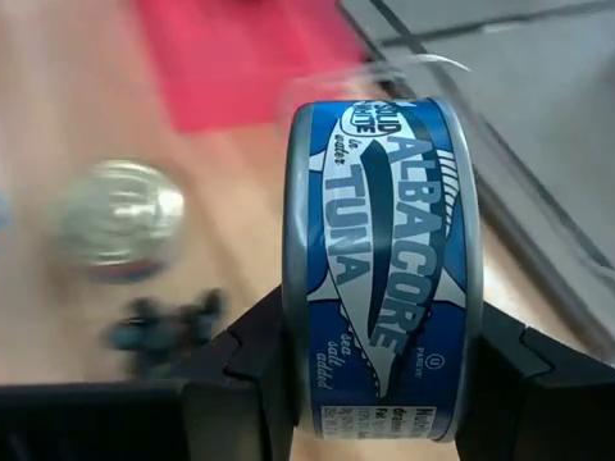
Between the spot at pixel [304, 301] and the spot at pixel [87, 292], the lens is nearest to the spot at pixel [304, 301].
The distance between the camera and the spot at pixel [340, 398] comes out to 7.6 cm.
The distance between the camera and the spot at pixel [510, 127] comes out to 182.4 cm.
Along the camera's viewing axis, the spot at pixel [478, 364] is 7.1 cm out.
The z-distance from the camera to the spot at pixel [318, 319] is 7.2 cm.
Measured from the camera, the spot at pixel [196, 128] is 38.2 cm away.
